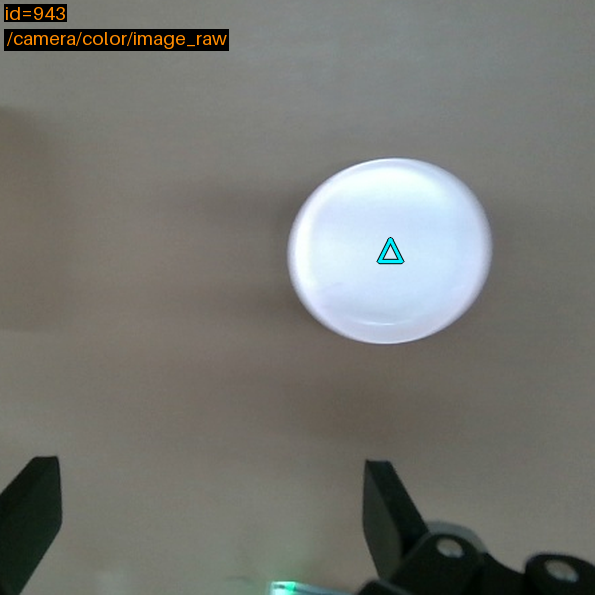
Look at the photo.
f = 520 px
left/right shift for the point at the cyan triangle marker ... right by 15.2 cm
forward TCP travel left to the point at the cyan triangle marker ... 35.4 cm
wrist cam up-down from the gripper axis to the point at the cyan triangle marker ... up by 5.2 cm
